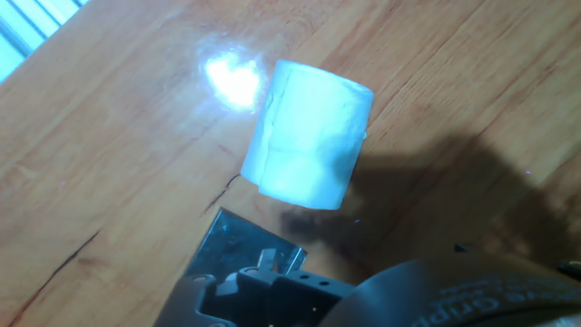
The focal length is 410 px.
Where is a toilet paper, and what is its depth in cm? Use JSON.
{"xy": [310, 133], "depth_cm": 32.5}
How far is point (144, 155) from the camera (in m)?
0.413
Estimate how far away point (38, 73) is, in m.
0.398
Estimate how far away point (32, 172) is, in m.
0.408
